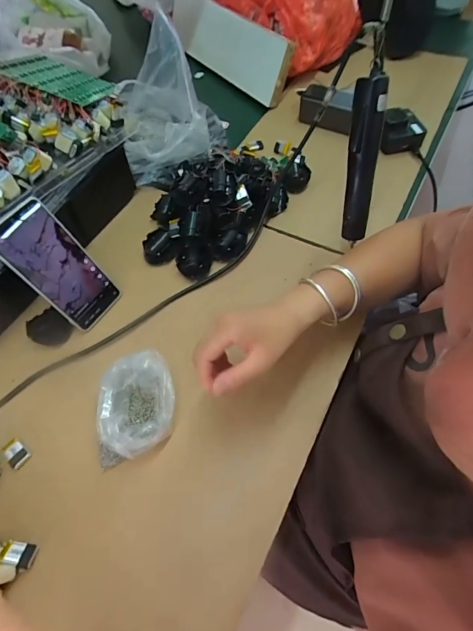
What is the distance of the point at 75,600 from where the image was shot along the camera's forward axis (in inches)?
13.60

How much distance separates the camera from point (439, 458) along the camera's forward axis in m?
0.270

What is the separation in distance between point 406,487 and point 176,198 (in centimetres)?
47.4

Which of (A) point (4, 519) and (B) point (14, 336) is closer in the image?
(A) point (4, 519)

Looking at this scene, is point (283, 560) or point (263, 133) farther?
point (263, 133)

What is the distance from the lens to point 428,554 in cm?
23.2

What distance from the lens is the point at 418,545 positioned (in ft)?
0.789

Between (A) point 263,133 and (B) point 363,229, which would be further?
(A) point 263,133

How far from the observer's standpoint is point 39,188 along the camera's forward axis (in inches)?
17.33

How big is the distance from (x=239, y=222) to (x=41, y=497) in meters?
0.441

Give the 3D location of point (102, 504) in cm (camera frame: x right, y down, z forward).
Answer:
(-15.3, 21.5, 41.5)

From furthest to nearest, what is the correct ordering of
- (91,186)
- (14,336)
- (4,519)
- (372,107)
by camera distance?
(91,186), (14,336), (372,107), (4,519)

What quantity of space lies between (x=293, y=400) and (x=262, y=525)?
15.2 centimetres

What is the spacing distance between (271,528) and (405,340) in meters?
0.271

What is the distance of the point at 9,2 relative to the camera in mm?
885

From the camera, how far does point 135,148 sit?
597 mm

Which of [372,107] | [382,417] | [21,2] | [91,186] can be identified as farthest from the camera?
[21,2]

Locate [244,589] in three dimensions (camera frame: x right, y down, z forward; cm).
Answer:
(0.9, 29.1, 38.6)

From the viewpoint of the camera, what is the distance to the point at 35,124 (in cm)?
45.9

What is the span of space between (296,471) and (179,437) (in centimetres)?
15.5

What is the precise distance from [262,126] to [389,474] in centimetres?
65.7

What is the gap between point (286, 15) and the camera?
78.0cm

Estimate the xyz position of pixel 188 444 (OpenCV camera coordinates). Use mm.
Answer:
(-62, 166, 468)
